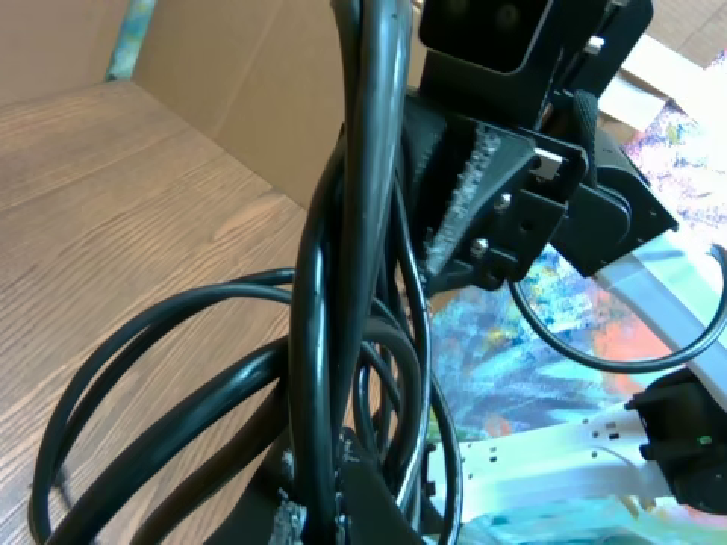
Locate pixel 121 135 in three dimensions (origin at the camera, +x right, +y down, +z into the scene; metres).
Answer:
(-0.430, -0.244, 0.844)

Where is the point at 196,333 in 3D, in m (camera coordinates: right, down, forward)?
(-0.228, 0.084, 0.656)

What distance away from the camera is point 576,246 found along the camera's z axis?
0.962 feet

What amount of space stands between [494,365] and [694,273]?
32.90 inches

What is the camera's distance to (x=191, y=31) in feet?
2.97

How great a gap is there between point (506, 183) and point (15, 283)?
59.4 cm

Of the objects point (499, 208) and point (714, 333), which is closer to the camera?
point (499, 208)

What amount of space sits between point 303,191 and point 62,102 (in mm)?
461

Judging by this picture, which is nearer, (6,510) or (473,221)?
(473,221)

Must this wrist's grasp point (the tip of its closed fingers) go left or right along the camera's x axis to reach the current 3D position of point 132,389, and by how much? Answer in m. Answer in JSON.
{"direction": "left", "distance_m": 0.259}

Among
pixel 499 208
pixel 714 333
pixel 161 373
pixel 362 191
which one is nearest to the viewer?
pixel 362 191

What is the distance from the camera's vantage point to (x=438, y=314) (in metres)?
1.09

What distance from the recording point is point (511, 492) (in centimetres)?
45.1

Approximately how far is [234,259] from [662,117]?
2.351 ft

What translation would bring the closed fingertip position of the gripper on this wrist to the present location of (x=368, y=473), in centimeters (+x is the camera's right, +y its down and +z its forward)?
(0.9, -0.5, -2.3)

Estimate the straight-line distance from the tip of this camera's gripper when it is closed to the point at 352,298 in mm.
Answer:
36

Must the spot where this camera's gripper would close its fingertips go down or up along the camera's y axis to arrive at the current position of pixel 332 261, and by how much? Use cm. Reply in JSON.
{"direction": "up", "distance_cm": 3.6}

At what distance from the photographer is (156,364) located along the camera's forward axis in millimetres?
591

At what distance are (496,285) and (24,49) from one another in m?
0.81

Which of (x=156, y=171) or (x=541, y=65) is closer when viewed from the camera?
(x=541, y=65)

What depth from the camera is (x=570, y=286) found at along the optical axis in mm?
991

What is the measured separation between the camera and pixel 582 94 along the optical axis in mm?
257

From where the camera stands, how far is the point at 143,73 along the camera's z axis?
0.97 meters

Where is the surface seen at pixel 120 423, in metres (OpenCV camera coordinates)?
(-0.266, 0.165, 0.518)

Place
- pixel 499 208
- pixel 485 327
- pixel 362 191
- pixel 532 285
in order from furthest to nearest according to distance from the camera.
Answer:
1. pixel 485 327
2. pixel 532 285
3. pixel 499 208
4. pixel 362 191

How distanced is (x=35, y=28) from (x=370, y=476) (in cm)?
88.0

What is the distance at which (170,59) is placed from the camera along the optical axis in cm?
94.3
